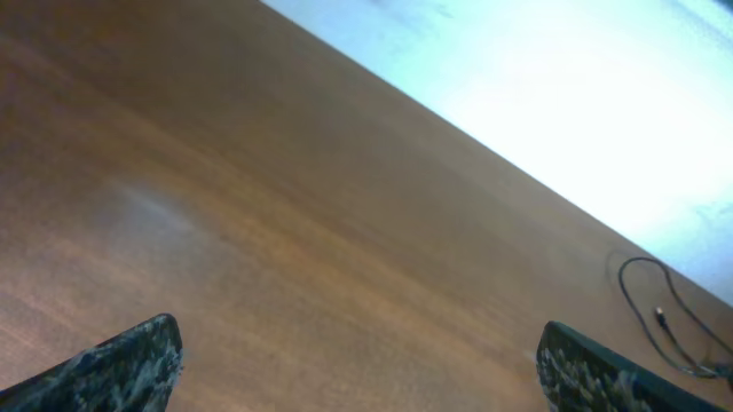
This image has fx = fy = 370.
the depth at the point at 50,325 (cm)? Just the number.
28.6
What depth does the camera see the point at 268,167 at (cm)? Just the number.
48.2
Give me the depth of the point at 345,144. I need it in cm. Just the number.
58.1
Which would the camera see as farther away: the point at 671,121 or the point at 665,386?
point at 671,121
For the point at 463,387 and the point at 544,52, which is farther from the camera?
point at 544,52
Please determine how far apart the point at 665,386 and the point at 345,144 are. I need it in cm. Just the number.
54.0
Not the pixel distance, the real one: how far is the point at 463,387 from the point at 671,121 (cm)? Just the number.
61.3
